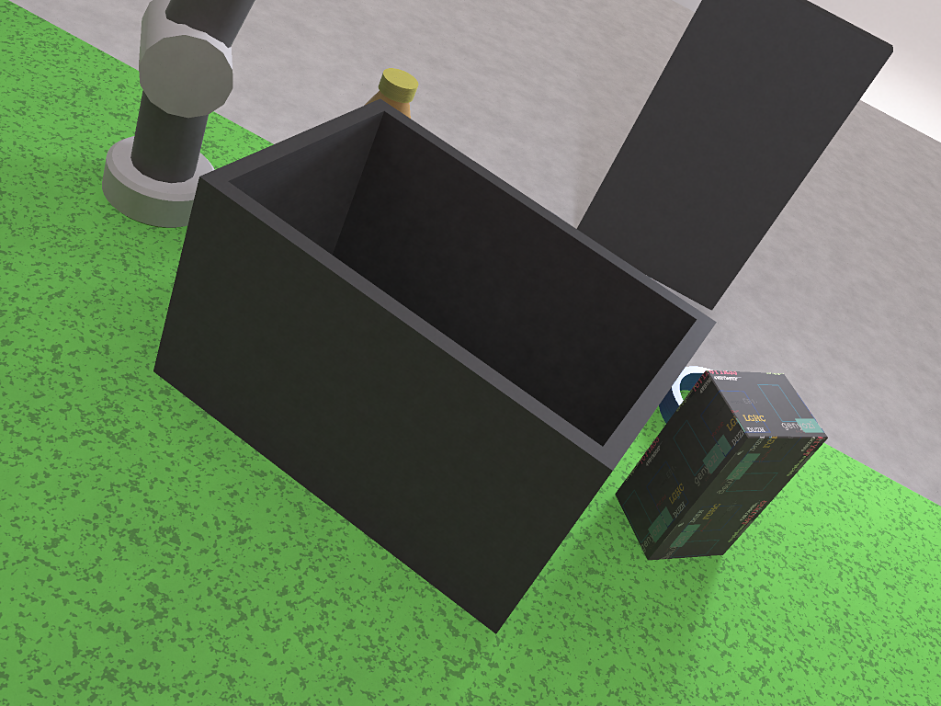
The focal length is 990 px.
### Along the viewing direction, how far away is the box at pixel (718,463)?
Around 68.4 cm.

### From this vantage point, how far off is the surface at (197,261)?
Around 63.0 cm.

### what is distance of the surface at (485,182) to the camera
Around 72.4 cm.

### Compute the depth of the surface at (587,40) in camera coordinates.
Around 412.0 cm.

